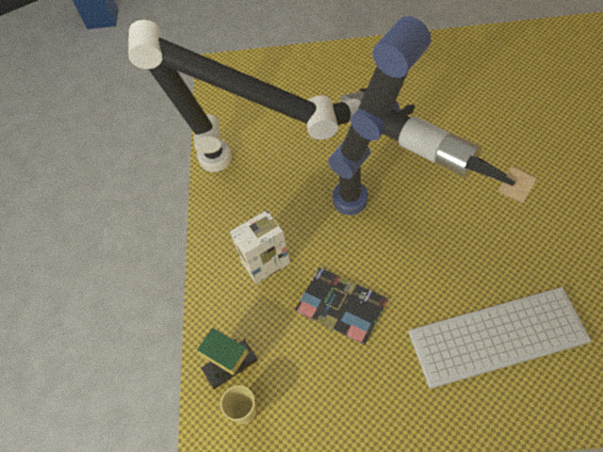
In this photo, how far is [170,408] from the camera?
1.962 metres

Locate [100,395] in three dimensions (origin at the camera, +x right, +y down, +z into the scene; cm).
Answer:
(-67.7, 56.9, 200.3)

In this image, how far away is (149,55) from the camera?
47.68 inches

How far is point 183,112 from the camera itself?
1386 millimetres

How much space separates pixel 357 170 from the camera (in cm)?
134.8

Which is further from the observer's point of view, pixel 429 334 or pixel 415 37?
pixel 429 334

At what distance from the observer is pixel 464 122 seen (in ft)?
5.198

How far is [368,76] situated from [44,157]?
1541 mm

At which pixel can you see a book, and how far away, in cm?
(341, 305), 134.8 cm

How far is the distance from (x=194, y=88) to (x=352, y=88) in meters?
0.458

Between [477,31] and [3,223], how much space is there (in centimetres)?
190.9

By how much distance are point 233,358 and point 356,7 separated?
2.120 metres

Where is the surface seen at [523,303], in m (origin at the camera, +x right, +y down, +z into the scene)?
(0.487, 0.171, 1.306)

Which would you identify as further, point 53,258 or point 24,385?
point 53,258

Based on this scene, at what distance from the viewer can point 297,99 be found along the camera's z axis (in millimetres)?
1304

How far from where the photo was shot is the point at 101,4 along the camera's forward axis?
278.4cm

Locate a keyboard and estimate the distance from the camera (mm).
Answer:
(497, 337), 1273 mm

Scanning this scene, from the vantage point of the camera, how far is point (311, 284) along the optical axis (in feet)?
4.525
